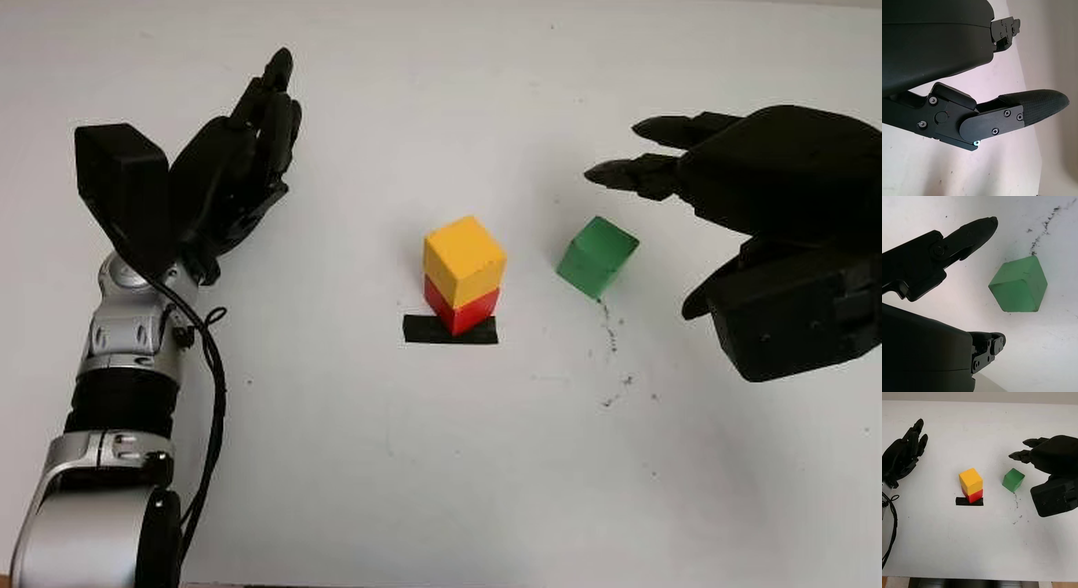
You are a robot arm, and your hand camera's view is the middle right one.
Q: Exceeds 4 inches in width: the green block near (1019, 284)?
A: No
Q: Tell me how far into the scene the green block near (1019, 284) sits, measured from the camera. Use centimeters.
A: I'd estimate 17.2 centimeters.
